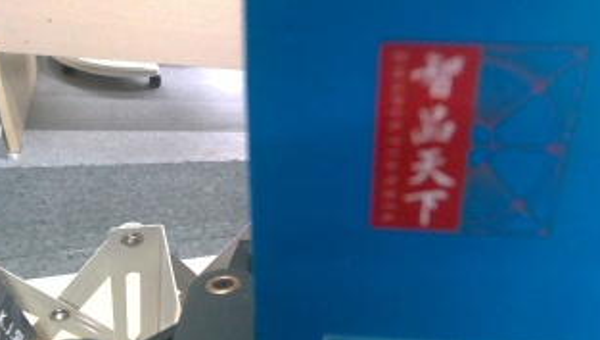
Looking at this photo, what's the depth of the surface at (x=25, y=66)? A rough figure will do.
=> About 5 feet.
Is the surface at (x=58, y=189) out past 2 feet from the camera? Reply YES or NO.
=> YES.
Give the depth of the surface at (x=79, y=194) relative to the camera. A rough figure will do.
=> About 4 feet.
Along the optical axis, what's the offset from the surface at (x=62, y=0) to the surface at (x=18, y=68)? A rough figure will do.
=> About 1 foot.
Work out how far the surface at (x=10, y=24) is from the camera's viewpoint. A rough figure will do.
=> About 4 feet.
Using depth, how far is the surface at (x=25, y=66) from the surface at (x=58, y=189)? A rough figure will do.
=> About 2 feet.
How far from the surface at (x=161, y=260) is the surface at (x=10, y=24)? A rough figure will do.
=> About 4 feet.
